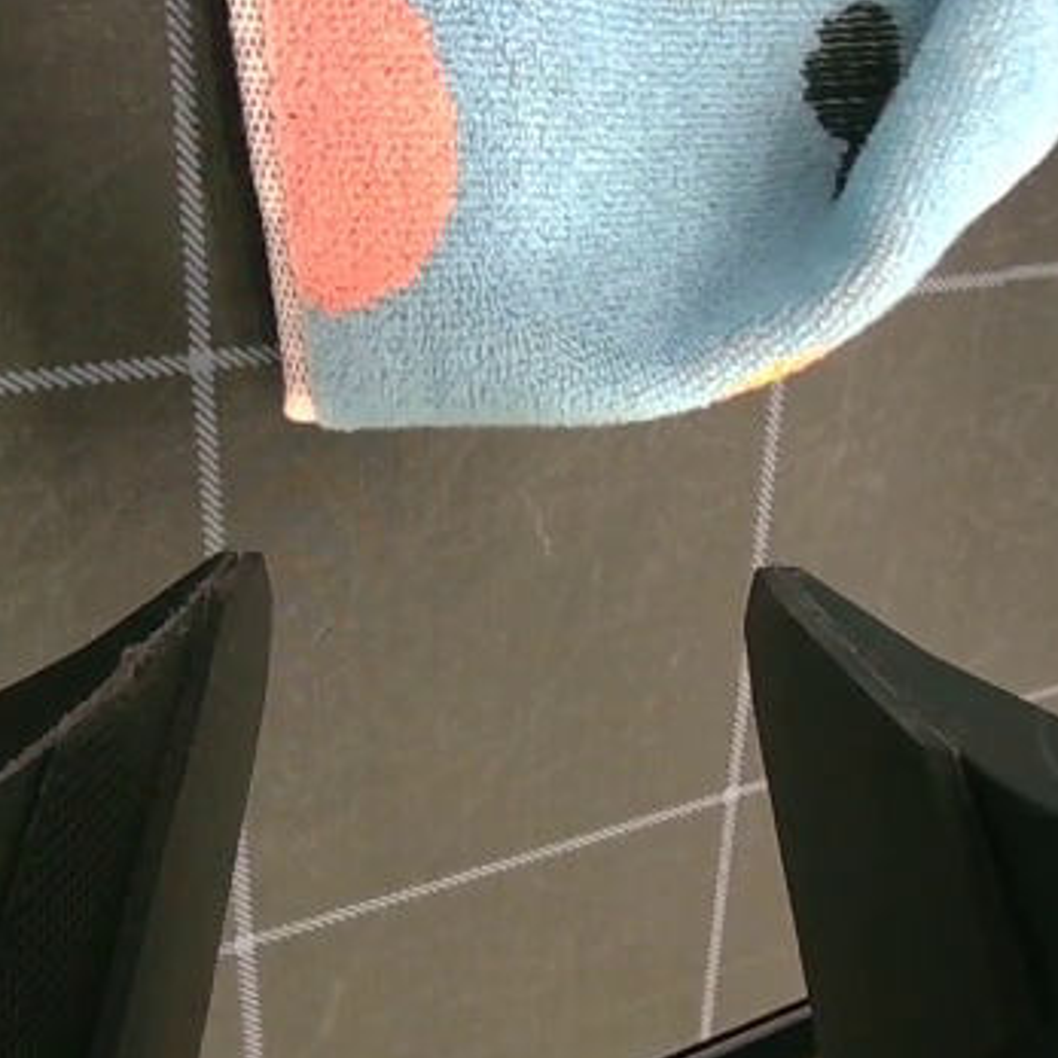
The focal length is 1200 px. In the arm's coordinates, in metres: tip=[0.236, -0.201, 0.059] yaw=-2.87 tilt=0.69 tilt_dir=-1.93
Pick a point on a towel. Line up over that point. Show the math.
Towel: pixel (657, 19)
Where the gripper would land: (370, 461)
Gap right in the picture ~ 0.045 m
Gap up in the picture ~ 0.067 m
Picture right, in the arm's axes = (cos(yaw), sin(yaw)) = (cos(-2.87), sin(-2.87)) = (-0.963, -0.268)
Picture up, in the arm's axes = (-sin(yaw), cos(yaw)) = (0.268, -0.963)
Move = gap right * picture right + gap up * picture up = 0.045 * (-0.963, -0.268) + 0.067 * (0.268, -0.963) = (-0.025, -0.077) m
Goal = tip + move = (0.236, -0.201) + (-0.025, -0.077) = (0.211, -0.278) m
Length of the move = sqrt((-0.025)**2 + (-0.077)**2) = 0.081 m
Already lined up (within 0.02 m)? 0.081 >= 0.02, so no
